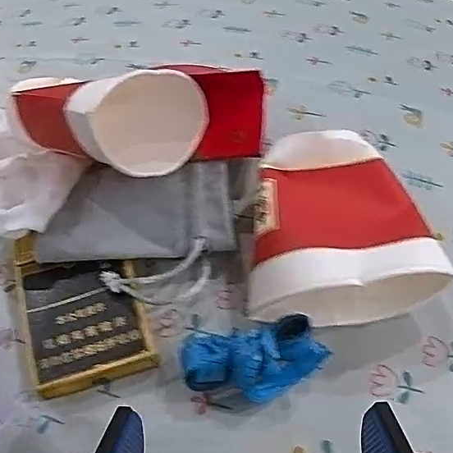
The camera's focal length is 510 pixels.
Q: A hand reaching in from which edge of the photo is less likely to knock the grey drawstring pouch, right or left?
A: right
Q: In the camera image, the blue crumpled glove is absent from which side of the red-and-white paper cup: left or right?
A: right
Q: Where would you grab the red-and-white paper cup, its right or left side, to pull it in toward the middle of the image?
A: left
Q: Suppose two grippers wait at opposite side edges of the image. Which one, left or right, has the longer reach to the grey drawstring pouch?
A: right
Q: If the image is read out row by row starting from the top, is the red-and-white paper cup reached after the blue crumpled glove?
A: no
